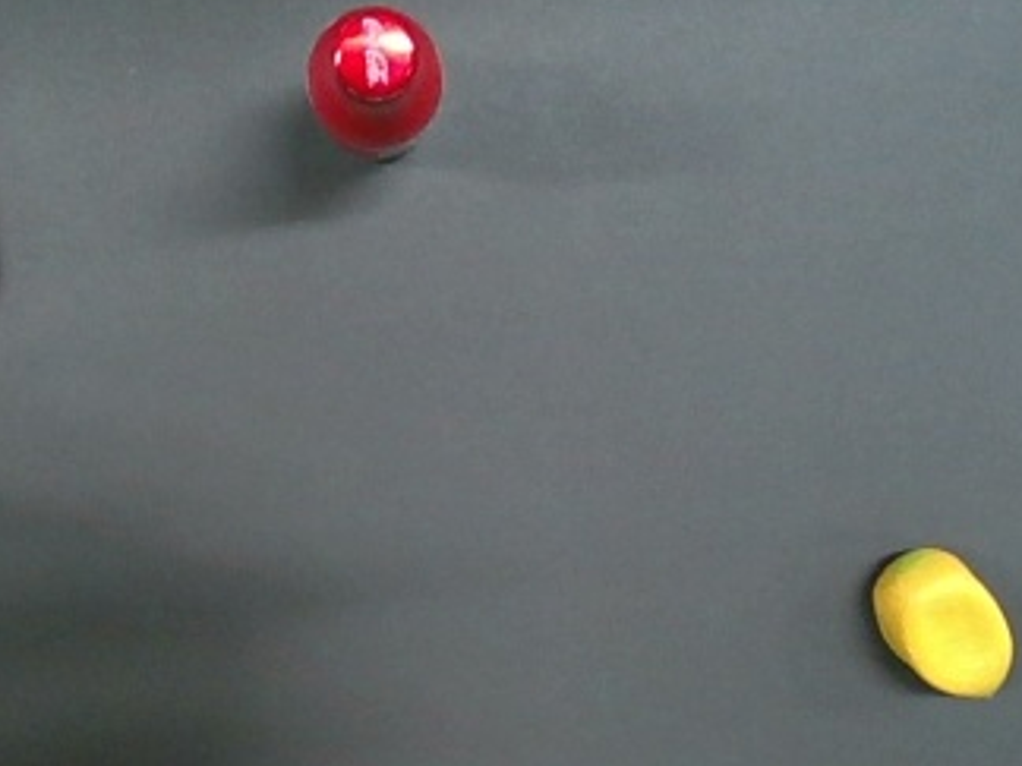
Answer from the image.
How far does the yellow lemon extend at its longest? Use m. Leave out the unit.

0.077

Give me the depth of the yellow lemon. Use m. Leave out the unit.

0.594

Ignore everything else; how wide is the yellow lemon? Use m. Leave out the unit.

0.052

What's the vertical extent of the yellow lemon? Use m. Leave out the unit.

0.042

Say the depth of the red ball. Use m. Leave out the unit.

0.387

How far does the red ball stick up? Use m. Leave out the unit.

0.190

